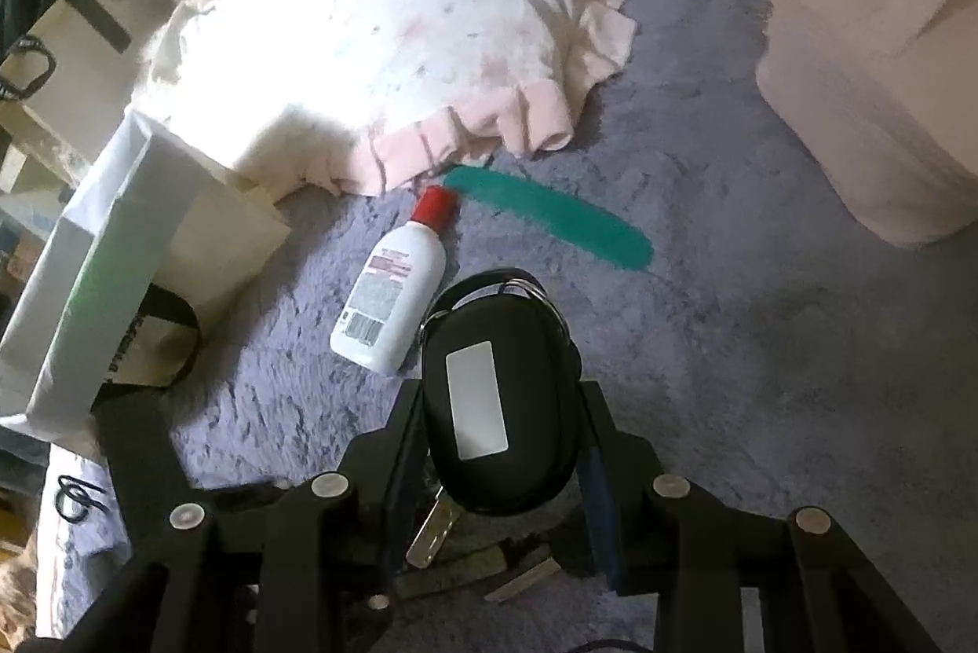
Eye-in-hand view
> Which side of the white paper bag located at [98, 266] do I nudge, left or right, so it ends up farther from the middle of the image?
right
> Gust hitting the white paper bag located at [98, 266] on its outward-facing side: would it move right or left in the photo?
right
